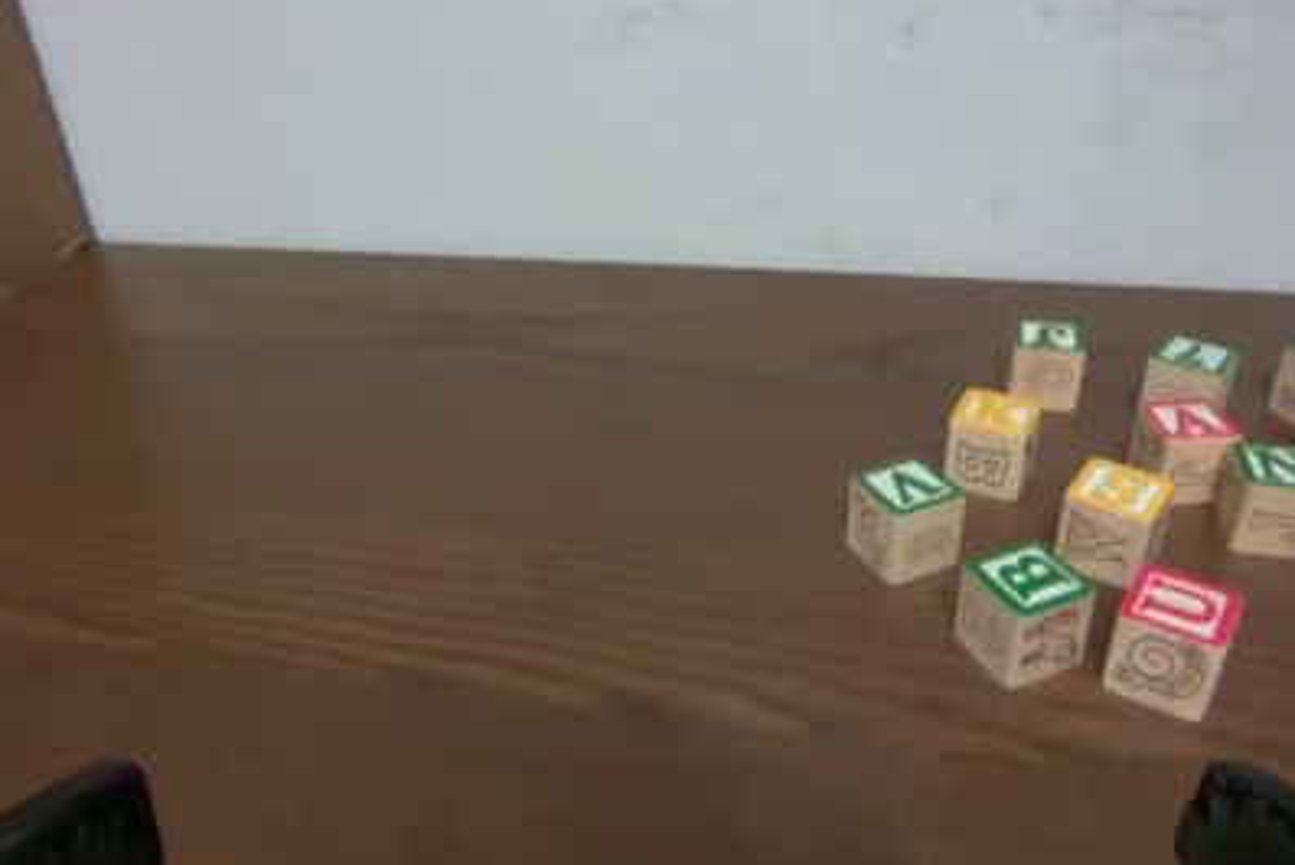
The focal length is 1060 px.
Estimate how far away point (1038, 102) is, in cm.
54.5
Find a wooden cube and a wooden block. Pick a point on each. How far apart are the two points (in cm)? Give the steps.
Wooden cube: at (901, 494), depth ≈ 36.9 cm
Wooden block: at (1025, 595), depth ≈ 32.2 cm
Difference across the image ≈ 3.9 cm
Depth difference = 36.9 − 32.2 = 4.7 cm
Straight-line distance = √(difference across the image² + depth difference²) = √(3.9² + 4.7²) = 6.1 cm
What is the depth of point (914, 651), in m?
0.346
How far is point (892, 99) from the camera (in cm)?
55.9
